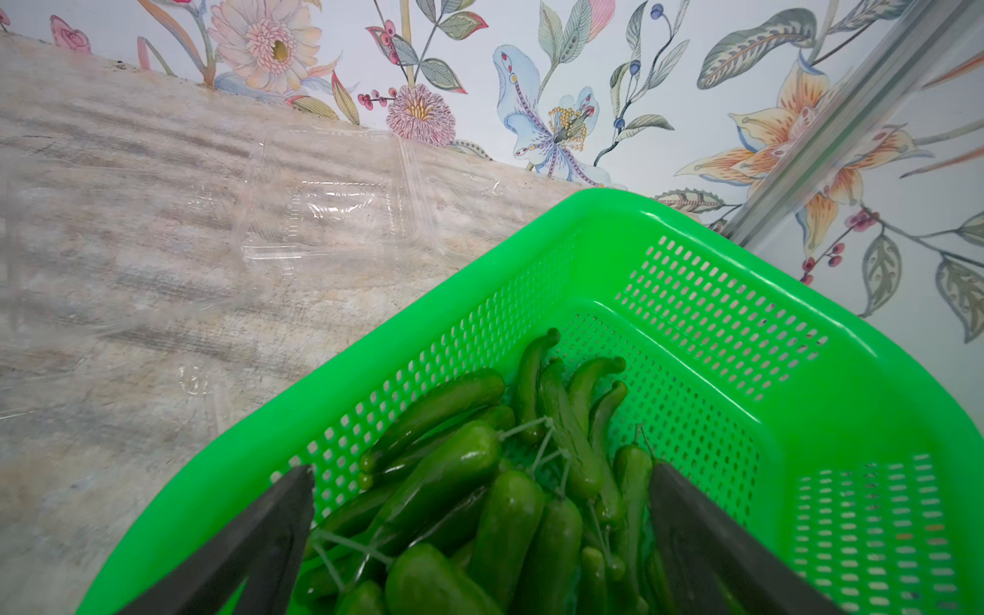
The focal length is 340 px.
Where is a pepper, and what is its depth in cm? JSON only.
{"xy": [514, 507], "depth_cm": 13.2}
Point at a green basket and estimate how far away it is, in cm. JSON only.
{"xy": [794, 413], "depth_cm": 26.8}
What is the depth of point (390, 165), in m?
0.43
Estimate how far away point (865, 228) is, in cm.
36.8
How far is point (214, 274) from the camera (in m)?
0.28
